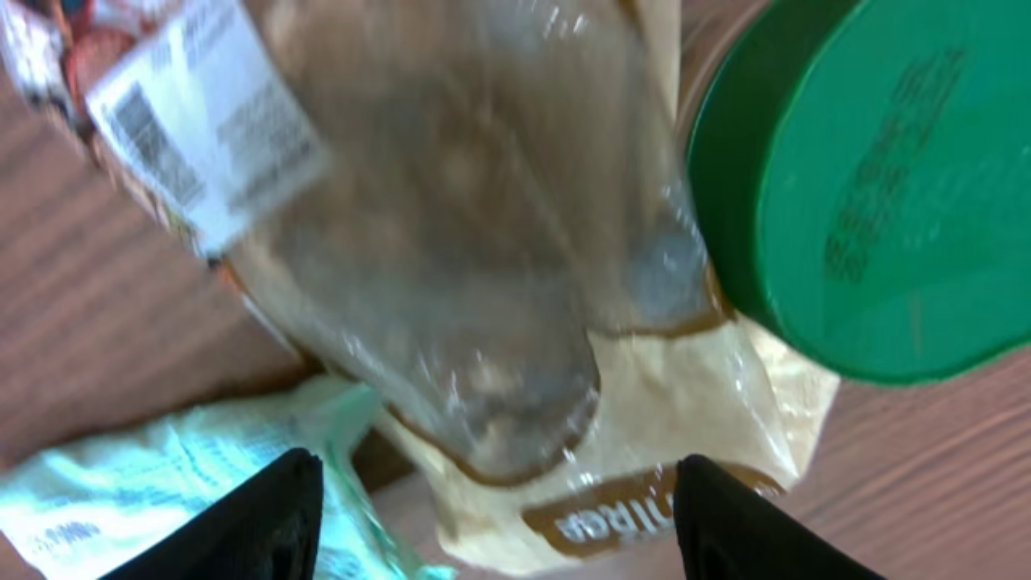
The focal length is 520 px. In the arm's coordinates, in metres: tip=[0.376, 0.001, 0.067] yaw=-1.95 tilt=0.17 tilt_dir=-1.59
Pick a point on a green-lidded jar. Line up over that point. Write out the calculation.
Green-lidded jar: pixel (857, 126)
Where the gripper would land: (486, 373)
Error right in the picture ≈ 0.045 m
Error up in the picture ≈ 0.062 m
Picture right, in the arm's axes = (cos(yaw), sin(yaw)) = (cos(-1.95), sin(-1.95)) = (-0.370, -0.929)
Picture up, in the arm's axes = (-sin(yaw), cos(yaw)) = (0.929, -0.370)
Move = error right * picture right + error up * picture up = 0.045 * (-0.370, -0.929) + 0.062 * (0.929, -0.370) = (0.041, -0.065) m
Target = tip + move = (0.376, 0.001) + (0.041, -0.065) = (0.417, -0.064) m
Distance to move = sqrt(0.041^2 + (-0.065)^2) = 0.077 m
Lined up before the move (within 0.02 m)? 0.077 >= 0.02, so no
